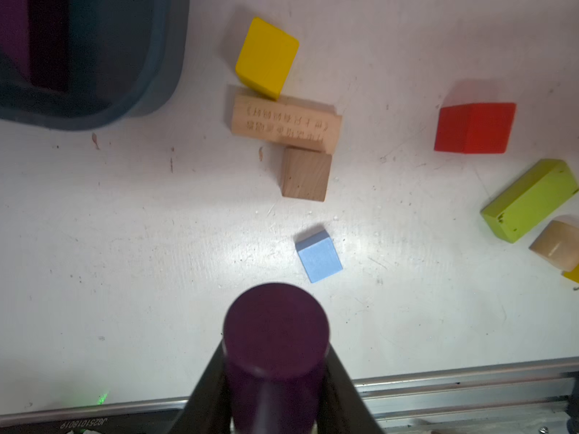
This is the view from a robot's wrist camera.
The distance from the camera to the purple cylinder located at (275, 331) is 64 millimetres.
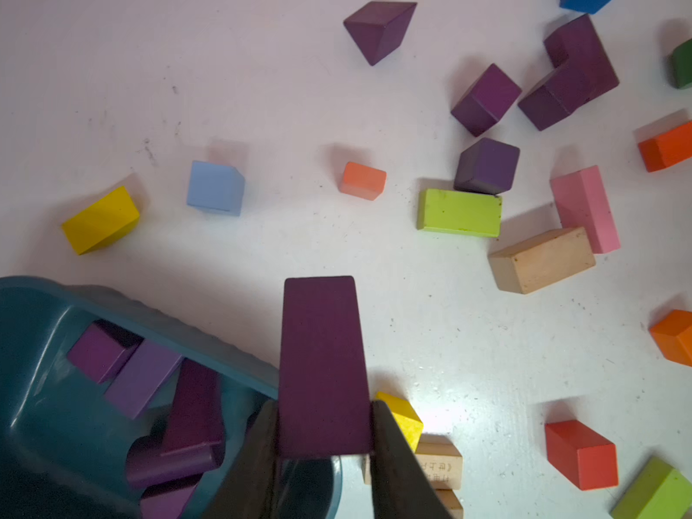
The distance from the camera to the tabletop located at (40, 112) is 203 millimetres.
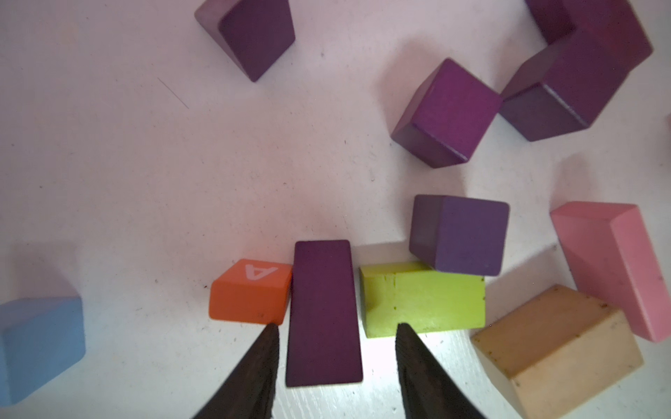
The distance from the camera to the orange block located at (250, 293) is 95 millimetres.
